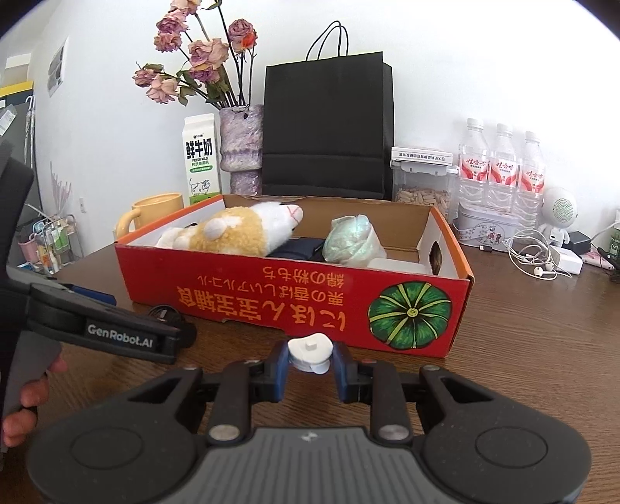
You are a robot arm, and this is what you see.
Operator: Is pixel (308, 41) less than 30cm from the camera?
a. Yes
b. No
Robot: b
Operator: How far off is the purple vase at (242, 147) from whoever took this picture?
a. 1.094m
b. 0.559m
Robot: b
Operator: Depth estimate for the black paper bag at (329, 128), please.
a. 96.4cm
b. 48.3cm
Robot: b
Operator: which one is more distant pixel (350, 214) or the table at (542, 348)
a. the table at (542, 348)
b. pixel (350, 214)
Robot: b
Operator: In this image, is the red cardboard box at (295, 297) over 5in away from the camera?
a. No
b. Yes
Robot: b
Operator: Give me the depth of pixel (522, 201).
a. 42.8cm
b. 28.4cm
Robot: a
